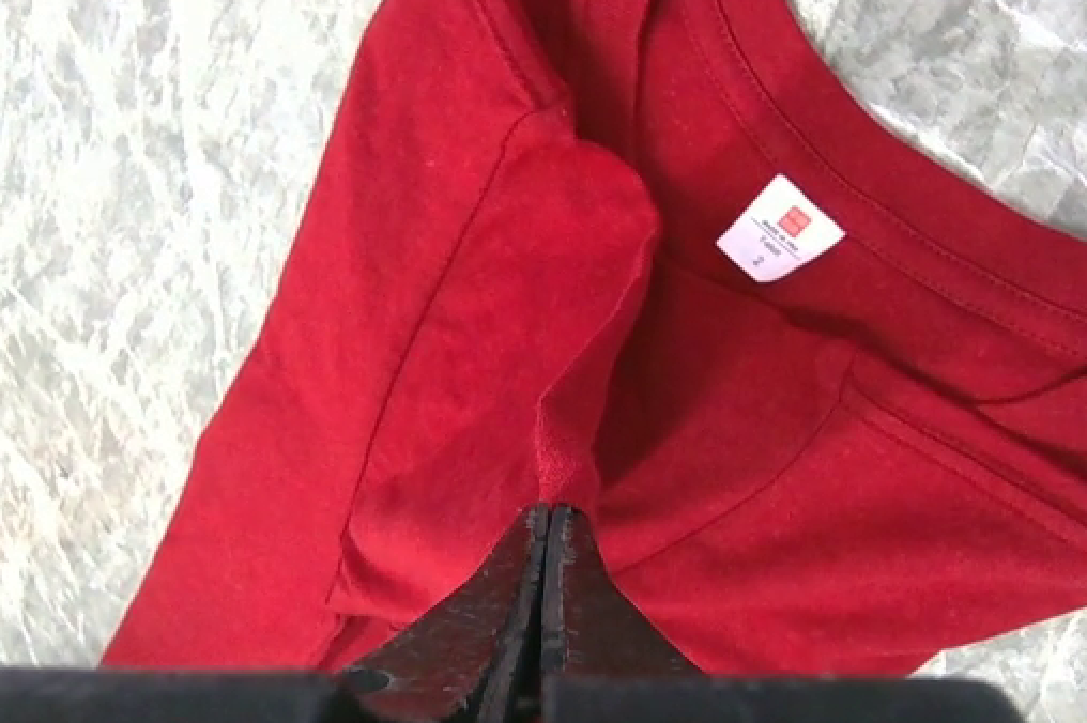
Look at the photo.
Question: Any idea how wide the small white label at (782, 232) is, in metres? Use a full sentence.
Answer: The small white label at (782, 232) is approximately 0.025 m in width.

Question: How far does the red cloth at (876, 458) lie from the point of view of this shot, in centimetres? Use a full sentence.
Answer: Measured from the camera, the red cloth at (876, 458) is 23.7 cm away.

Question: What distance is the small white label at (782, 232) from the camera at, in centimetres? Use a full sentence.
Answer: The camera sees the small white label at (782, 232) at a depth of 23.1 cm.

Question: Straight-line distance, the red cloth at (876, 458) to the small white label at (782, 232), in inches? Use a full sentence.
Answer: From the red cloth at (876, 458) to the small white label at (782, 232) it is 2.7 in.

